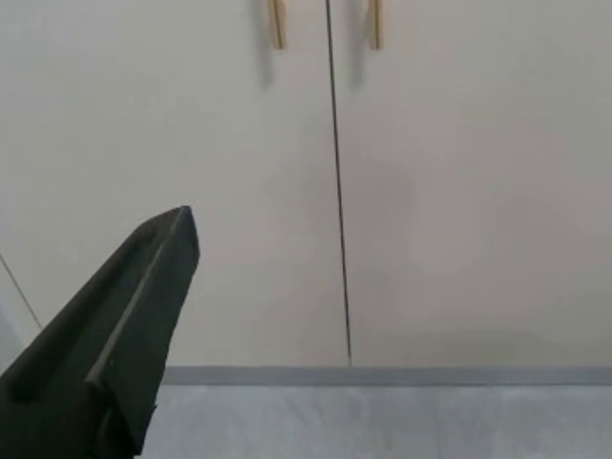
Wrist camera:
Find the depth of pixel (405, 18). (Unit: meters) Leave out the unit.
0.490

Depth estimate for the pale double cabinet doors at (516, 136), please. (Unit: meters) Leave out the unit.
0.544

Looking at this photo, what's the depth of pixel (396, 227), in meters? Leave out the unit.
0.626

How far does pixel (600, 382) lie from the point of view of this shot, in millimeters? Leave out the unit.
822

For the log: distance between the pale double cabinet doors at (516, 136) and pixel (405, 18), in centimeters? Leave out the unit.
15.9

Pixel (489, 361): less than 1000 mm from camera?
yes

